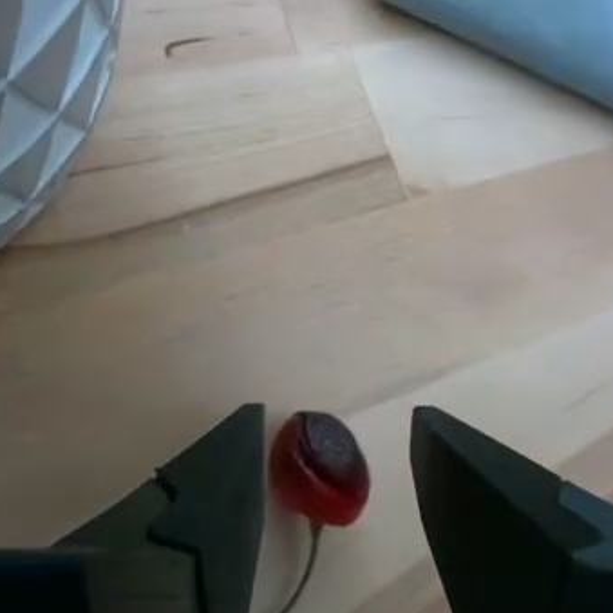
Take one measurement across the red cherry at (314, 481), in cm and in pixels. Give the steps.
Actual span ≈ 1.8 cm
Edge pixels: (299, 512), (343, 425)
Span in pixels = √((343 - 299)² + (512 - 425)²) = 97 px
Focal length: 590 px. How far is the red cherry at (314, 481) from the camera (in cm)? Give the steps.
Distance = focal length × actual span / span in pixels = 590 × 1.8 / 97 = 10.9 cm
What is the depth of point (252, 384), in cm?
12.7
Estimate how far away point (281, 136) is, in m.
0.141
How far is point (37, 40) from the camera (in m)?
0.070
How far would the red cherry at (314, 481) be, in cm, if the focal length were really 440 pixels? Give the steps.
Distance = focal length × actual span / span in pixels = 440 × 1.8 / 97 = 8.2 cm
